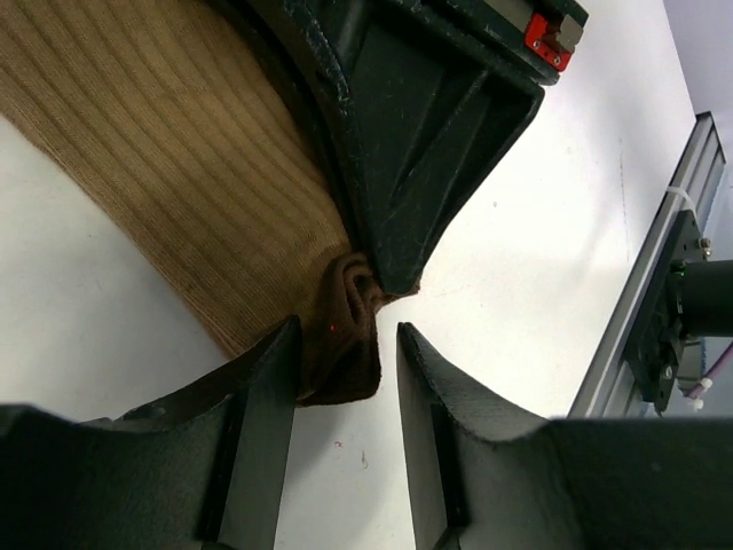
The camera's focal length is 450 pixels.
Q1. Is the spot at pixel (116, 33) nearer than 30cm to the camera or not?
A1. yes

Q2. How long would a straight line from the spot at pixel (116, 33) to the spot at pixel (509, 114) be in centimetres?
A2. about 11.3cm

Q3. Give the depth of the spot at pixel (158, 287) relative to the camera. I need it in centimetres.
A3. about 13.2cm

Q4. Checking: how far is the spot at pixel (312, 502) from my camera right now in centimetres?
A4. about 15.8cm

